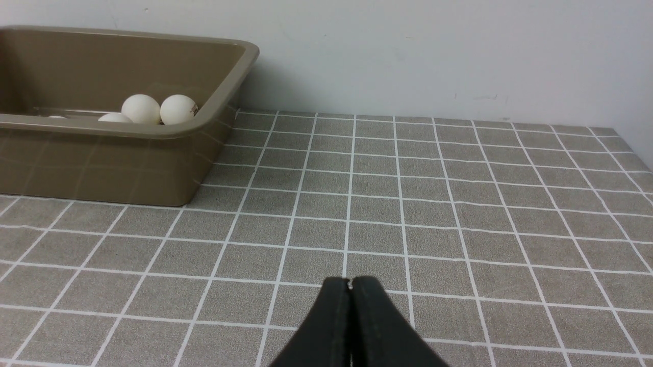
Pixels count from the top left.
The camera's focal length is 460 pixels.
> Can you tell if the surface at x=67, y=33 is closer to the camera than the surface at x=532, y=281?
No
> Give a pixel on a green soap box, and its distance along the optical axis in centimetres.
I can't tell, because I don't see any green soap box.
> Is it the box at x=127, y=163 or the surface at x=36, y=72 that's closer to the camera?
The box at x=127, y=163
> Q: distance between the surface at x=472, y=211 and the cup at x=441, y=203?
This photo doesn't show any cup.
